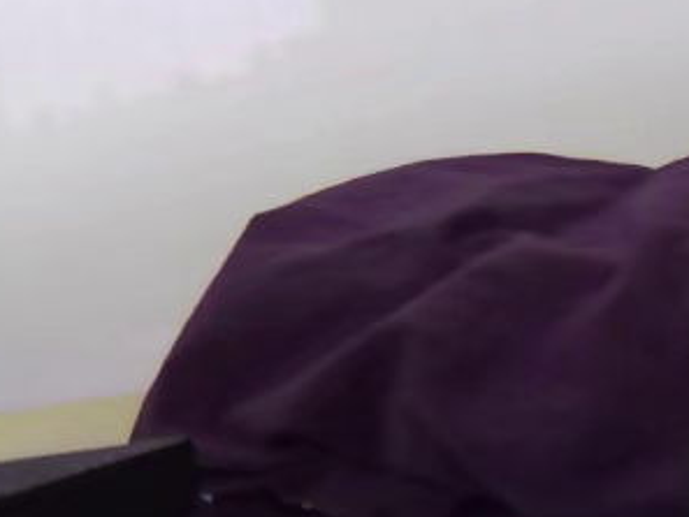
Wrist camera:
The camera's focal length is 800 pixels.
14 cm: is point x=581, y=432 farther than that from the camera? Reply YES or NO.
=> YES
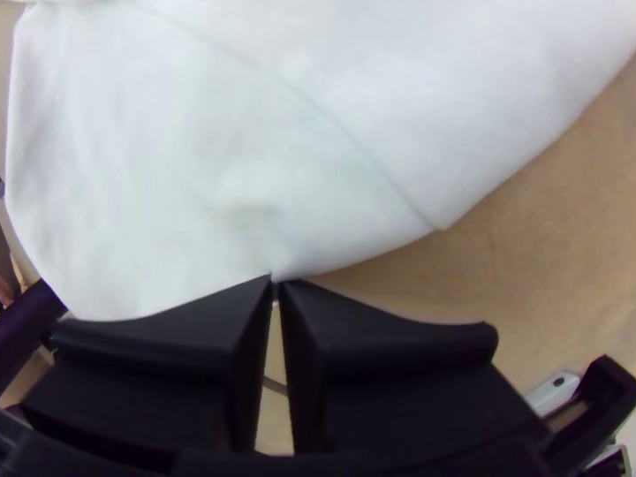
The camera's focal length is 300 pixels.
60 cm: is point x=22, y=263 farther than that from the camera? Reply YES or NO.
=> NO
